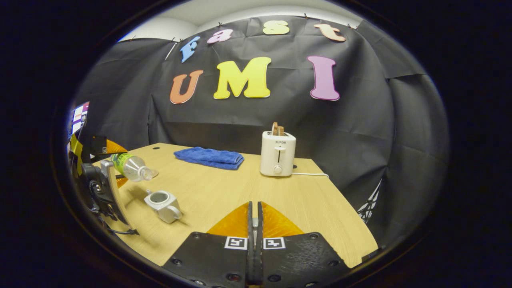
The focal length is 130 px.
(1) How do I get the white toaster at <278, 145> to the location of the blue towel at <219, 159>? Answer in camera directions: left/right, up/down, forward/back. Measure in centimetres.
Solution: Left by 24.8 cm, down by 7.0 cm, forward by 11.9 cm.
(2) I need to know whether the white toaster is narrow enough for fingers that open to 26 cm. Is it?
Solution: Yes.
